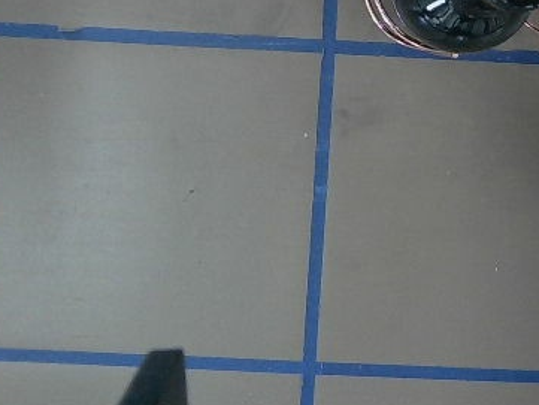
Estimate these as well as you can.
How close are the fingertips to the bottle at (465,0), distance-wise (cm)? Roughly is fine. Leave out the unit.
18
